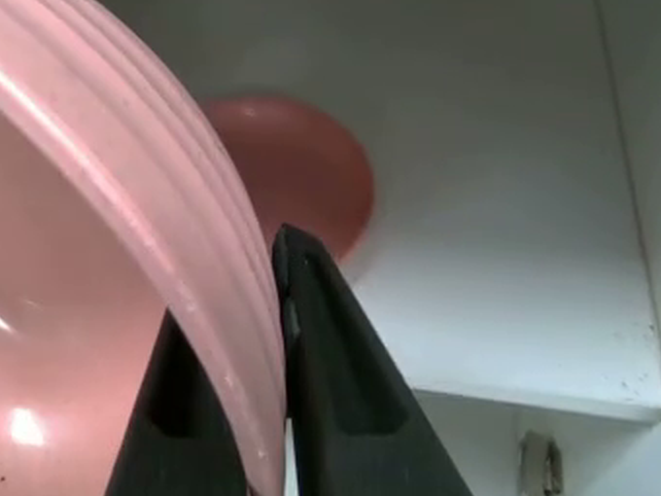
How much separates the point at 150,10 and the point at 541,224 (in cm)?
32.7

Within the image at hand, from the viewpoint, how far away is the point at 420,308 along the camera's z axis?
1.055ft

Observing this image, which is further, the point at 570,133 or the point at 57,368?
the point at 570,133

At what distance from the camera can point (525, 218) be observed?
34.8 cm

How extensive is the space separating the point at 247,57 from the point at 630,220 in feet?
0.828

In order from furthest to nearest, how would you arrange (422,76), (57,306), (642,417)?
(422,76)
(642,417)
(57,306)

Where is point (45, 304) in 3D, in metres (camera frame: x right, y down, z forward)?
(-0.065, 0.013, 0.137)

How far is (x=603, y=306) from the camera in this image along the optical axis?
31.7 cm

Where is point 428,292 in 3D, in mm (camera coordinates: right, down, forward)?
(46, 22, 326)

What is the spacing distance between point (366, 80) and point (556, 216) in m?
0.145

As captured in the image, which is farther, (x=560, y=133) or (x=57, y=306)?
(x=560, y=133)

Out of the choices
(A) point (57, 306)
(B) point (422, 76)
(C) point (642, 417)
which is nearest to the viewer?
(A) point (57, 306)

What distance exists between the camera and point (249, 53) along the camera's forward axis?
0.438m

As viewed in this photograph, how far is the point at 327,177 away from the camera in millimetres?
355

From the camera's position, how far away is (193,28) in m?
0.459

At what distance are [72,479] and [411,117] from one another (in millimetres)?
310

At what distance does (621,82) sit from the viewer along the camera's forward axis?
383 mm

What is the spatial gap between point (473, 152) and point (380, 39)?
11.5 centimetres

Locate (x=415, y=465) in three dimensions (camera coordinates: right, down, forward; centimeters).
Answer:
(0.9, 2.5, 7.5)

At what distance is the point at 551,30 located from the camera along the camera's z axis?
1.414ft

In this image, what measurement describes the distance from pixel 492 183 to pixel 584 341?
97 millimetres

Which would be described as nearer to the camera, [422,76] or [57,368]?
[57,368]

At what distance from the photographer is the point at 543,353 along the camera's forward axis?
0.307 metres
